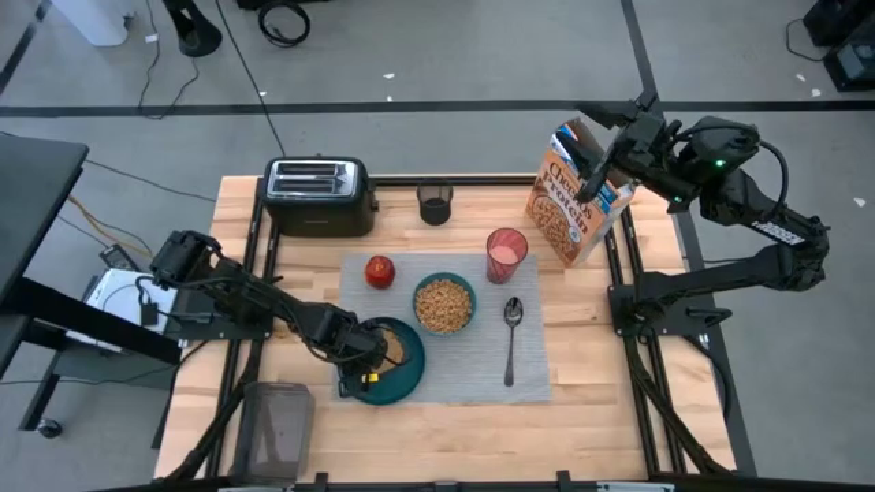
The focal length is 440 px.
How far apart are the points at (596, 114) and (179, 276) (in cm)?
67.0
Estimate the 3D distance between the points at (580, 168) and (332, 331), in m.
0.49
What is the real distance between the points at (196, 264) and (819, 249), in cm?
94.5
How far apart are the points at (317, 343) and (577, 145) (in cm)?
53.4
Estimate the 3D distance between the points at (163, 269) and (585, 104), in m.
0.67
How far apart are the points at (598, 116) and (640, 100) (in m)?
0.06
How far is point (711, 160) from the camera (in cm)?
52.7
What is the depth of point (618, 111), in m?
0.61
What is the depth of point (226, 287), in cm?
66.1
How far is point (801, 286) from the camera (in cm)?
70.7
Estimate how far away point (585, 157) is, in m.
0.60
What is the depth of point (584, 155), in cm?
60.6
